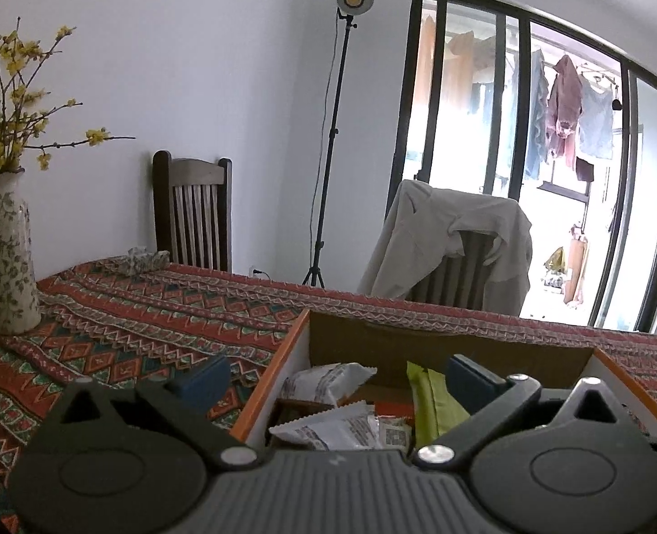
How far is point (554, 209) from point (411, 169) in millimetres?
2401

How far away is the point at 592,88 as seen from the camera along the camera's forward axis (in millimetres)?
2044

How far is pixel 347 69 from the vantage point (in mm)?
1675

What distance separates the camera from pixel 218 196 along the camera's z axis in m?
1.052

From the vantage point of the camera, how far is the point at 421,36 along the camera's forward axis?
1687 mm

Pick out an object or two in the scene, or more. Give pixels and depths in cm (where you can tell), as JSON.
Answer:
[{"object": "red patterned tablecloth", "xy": [138, 317], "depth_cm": 39.2}, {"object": "flowered vase", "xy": [9, 254]}]

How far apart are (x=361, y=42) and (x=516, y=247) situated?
1450 millimetres

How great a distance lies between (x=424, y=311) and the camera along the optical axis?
0.547m

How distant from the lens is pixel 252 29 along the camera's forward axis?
1017 mm

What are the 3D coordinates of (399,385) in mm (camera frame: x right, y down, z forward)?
(72, 120, 323)

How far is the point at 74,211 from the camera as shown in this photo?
492 millimetres

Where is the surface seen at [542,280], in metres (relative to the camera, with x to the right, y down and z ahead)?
(2.435, 0.138, 3.311)

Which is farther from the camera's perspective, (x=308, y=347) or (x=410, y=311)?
(x=410, y=311)

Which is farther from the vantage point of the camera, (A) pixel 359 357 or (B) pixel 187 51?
(B) pixel 187 51

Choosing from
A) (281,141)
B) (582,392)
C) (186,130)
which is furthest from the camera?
(281,141)

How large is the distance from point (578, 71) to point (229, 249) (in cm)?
321.9

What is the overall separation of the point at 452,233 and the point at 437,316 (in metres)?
0.623

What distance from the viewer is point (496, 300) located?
3.461 feet
